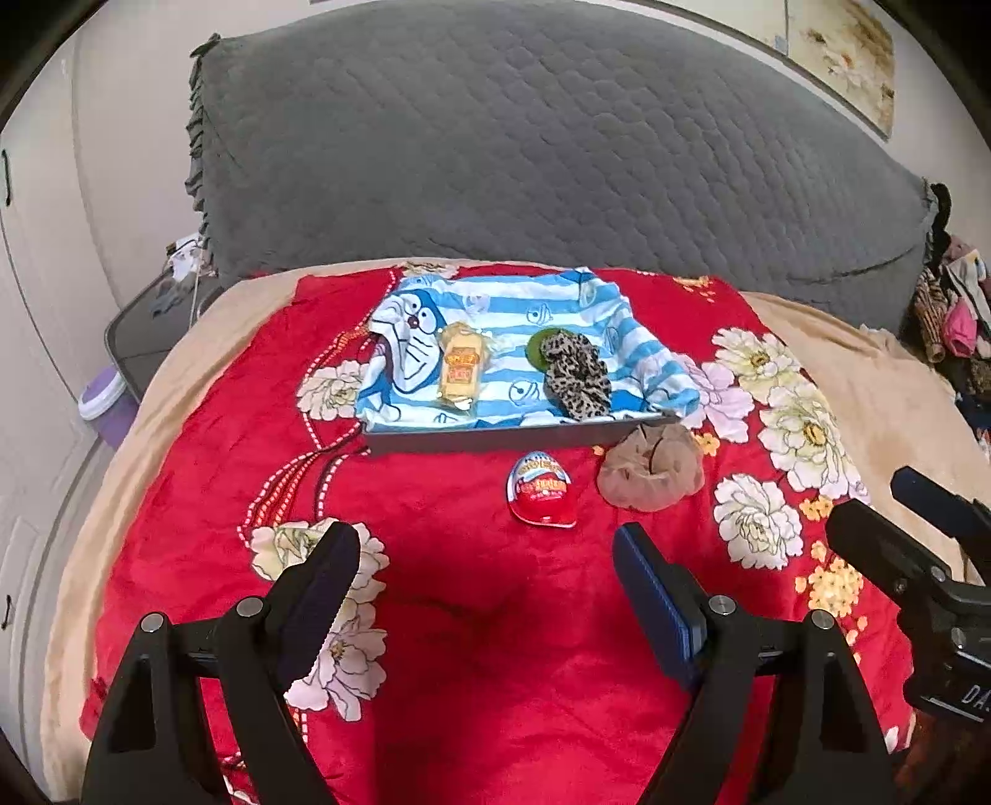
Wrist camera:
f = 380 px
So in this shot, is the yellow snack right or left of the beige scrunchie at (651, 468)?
left

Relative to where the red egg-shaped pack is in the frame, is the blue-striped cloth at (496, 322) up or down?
up

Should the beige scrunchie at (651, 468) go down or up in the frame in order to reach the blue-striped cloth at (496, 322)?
up

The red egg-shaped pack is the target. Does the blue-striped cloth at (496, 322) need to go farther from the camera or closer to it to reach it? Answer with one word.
closer

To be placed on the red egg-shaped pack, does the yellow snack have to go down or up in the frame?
down

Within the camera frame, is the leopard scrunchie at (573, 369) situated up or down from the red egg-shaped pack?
up

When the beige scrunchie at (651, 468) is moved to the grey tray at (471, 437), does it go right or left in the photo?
left

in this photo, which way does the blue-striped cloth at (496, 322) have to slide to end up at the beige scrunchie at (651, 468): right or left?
right

